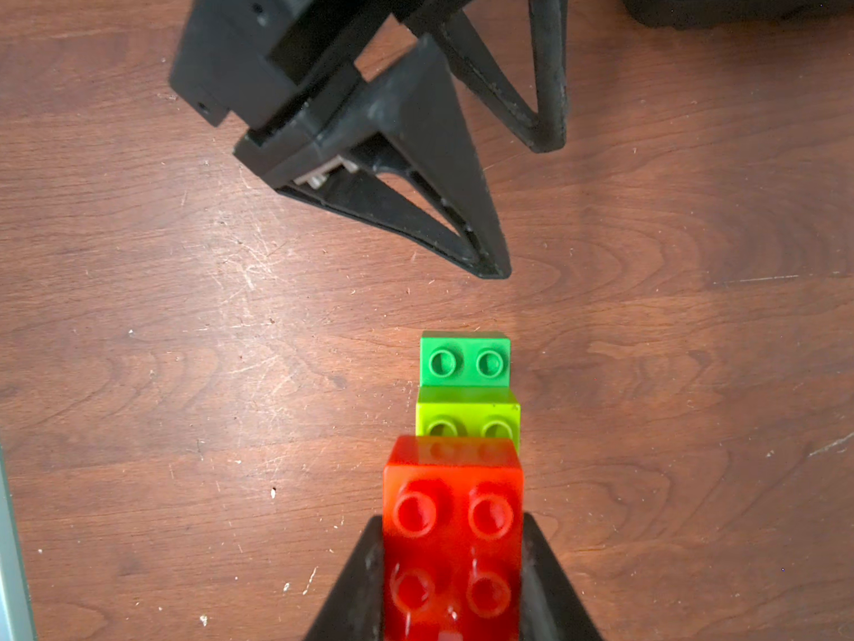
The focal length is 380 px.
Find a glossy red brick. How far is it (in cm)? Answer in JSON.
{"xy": [451, 480], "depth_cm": 8.2}
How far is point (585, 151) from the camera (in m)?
0.22
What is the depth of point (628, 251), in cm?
22.5
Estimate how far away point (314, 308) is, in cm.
22.2
